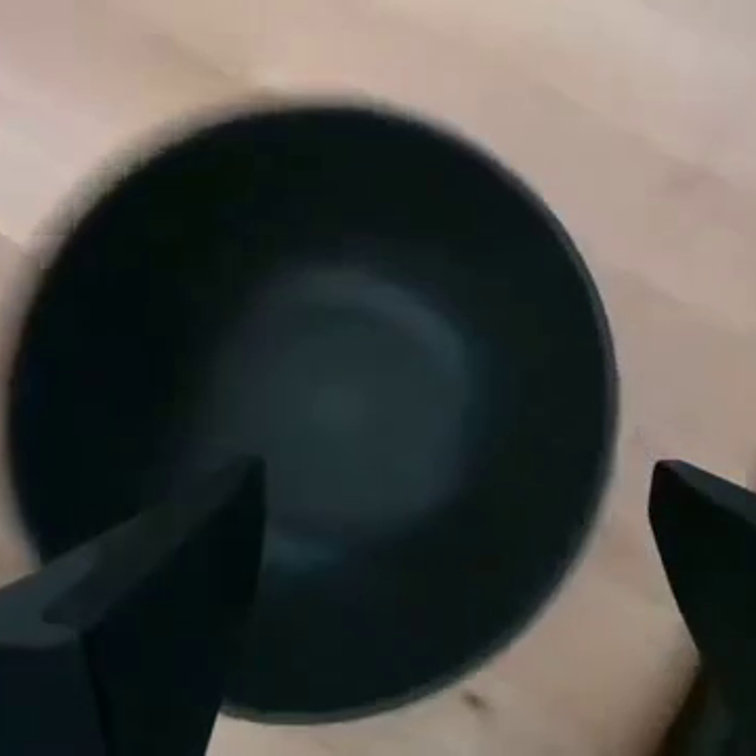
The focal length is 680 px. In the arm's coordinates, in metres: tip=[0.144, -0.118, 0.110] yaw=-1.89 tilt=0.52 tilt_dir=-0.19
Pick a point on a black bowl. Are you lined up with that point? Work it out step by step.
Black bowl: pixel (318, 305)
Where the gripper would land: (464, 486)
Offset right in the image ≈ -0.051 m
Offset up in the image ≈ 0.062 m
Image right, in the arm's axes = (cos(yaw), sin(yaw)) = (cos(-1.89), sin(-1.89)) = (-0.314, -0.949)
Image up, in the arm's axes = (-sin(yaw), cos(yaw)) = (0.949, -0.314)
Move = offset right * image right + offset up * image up = -0.051 * (-0.314, -0.949) + 0.062 * (0.949, -0.314) = (0.075, 0.029) m
New position = tip + move = (0.144, -0.118) + (0.075, 0.029) = (0.219, -0.089) m
Distance to move = sqrt(0.075^2 + 0.029^2) = 0.080 m
Lined up (within 0.02 m)? 0.080 >= 0.02, so no
